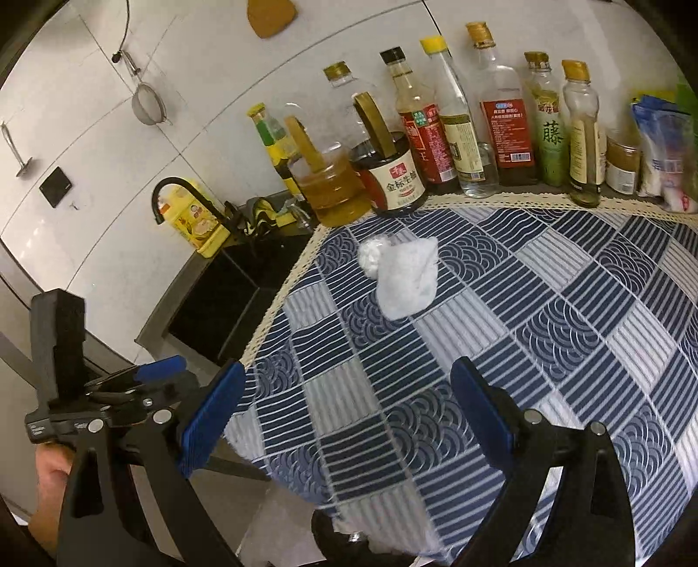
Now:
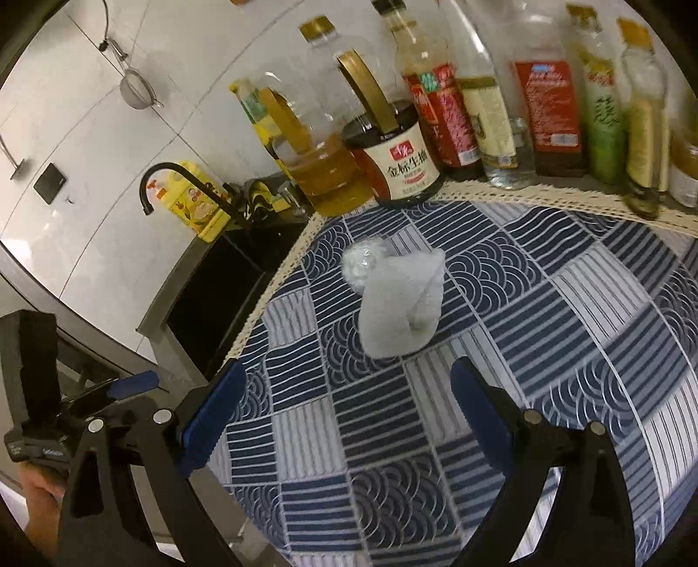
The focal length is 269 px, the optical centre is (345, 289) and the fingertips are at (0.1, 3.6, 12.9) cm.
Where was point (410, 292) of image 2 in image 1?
[415, 268]
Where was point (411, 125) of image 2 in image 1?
[405, 151]
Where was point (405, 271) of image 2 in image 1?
[411, 252]
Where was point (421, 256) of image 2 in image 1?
[420, 242]
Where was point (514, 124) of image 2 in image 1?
[482, 148]
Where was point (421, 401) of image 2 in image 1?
[432, 344]
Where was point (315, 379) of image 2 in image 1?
[340, 347]
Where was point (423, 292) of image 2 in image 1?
[425, 267]
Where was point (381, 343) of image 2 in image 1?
[395, 309]
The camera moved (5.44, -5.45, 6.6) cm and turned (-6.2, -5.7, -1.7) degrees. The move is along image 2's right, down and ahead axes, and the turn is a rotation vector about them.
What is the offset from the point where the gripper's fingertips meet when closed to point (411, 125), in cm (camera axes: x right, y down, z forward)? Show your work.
Same point in image 1: (405, 151)
Lens distortion: noticeable, but triangulation still works here
Without the rotation = (405, 151) rotated by (6.2, 5.7, 1.7) degrees = (444, 109)
Disparity in x = 444 - 411 = 33 px
Pixels from centre = 444 - 345 = 99 px
Depth = (focal length · move right - pixels from centre · move ahead) / disparity = (269 · 5.44 - 99 · 6.6) / 33 = (1463.36 - 653.4) / 33 = 809.96 / 33 = 24.5 cm
Right of the camera ≈ 7.1 cm
Down from the camera ≈ -17.8 cm
From the fingertips = (right, down, depth) - fingertips = (7.1, -17.8, 24.5) - (0.1, 3.6, 12.9) = (7.0, -21.4, 11.6) cm
Would closing now pinch that exact spot? no
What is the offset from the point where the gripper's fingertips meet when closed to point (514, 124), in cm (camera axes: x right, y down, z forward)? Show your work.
Same point in image 1: (482, 148)
Lens distortion: too large to triangulate
Estimated depth ≈ 18.8 cm
Right of the camera ≈ 16.8 cm
Down from the camera ≈ -16.4 cm
From the fingertips = (right, down, depth) - fingertips = (16.8, -16.4, 18.8) - (0.1, 3.6, 12.9) = (16.7, -20.0, 5.9) cm
Would closing now pinch that exact spot? no
